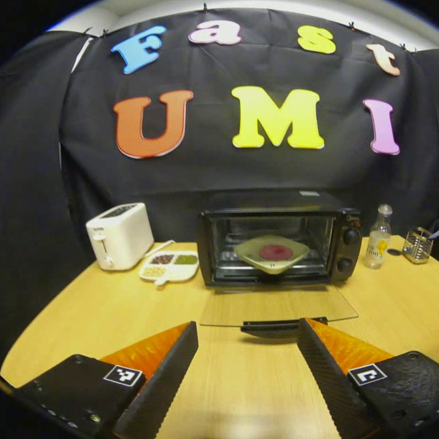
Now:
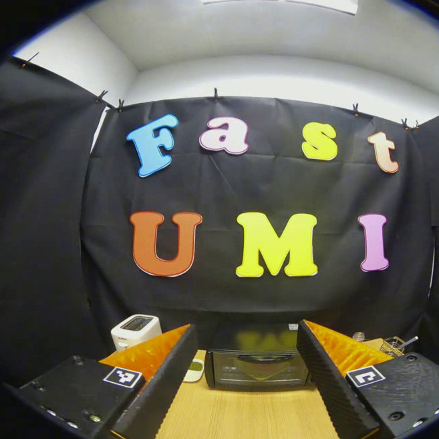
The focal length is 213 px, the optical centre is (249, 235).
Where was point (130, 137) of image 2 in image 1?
[115, 48]
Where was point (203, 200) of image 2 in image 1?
[194, 80]
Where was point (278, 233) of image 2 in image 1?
[278, 105]
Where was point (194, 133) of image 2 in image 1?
[183, 34]
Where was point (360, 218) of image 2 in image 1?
[365, 102]
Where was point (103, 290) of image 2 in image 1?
[86, 193]
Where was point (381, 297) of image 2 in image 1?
[393, 188]
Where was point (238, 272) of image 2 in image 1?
[236, 142]
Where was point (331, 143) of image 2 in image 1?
[328, 42]
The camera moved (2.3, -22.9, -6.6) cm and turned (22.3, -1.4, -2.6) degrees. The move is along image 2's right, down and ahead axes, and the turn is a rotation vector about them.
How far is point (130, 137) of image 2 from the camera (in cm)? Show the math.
In image 1: (115, 48)
Lens distortion: too large to triangulate
Depth by eye: about 79.7 cm
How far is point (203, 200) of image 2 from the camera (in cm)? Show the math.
In image 1: (194, 80)
Lens distortion: too large to triangulate
Depth by eye: about 83.4 cm
